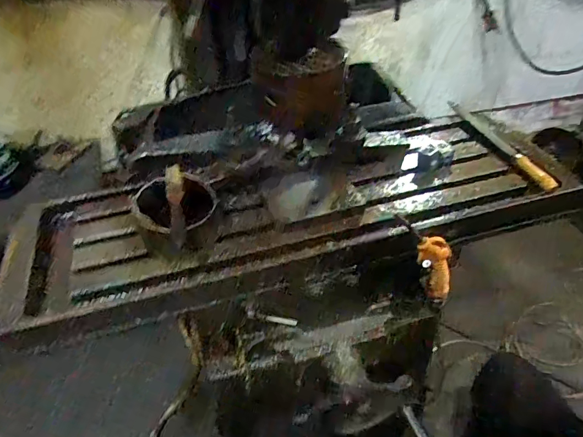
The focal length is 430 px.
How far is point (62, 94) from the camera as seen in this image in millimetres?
1629

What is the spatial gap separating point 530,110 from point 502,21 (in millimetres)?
808

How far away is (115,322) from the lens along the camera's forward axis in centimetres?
52.0

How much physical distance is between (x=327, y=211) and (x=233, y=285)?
16.1 centimetres

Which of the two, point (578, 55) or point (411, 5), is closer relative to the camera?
point (411, 5)

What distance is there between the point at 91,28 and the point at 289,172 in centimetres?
125.4

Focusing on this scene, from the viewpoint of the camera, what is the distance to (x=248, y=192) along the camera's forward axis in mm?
624

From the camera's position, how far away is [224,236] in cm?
57.1

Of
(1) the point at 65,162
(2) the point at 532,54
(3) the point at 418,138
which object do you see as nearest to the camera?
(3) the point at 418,138

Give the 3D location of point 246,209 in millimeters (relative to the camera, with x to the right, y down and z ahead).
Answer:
(-64, -12, 600)

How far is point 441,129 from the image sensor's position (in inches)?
30.63

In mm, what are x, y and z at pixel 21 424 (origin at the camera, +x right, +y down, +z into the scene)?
(-823, 628, 1275)

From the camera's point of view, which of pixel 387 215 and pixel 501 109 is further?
pixel 501 109

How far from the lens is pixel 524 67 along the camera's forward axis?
6.586 feet

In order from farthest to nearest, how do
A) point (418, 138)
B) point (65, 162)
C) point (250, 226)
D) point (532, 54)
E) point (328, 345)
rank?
1. point (532, 54)
2. point (65, 162)
3. point (418, 138)
4. point (328, 345)
5. point (250, 226)

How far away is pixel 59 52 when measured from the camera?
60.32 inches

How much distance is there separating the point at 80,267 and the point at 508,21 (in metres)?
1.909

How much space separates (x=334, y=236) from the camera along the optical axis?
22.58 inches

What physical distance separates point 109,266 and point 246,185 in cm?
21.8

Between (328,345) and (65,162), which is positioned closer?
(328,345)

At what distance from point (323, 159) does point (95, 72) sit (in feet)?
4.386

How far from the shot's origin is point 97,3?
1422 millimetres

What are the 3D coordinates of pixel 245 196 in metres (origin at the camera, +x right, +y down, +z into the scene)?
(-0.067, -0.032, 0.622)
